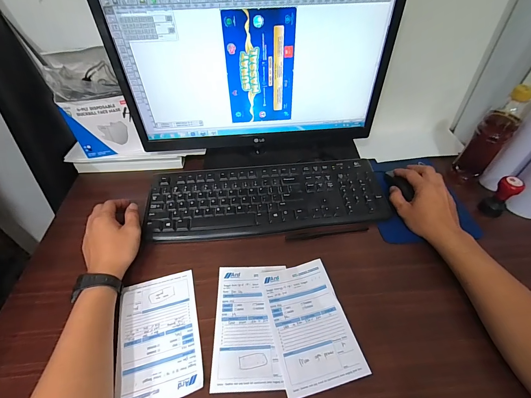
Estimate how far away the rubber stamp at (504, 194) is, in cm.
47.9
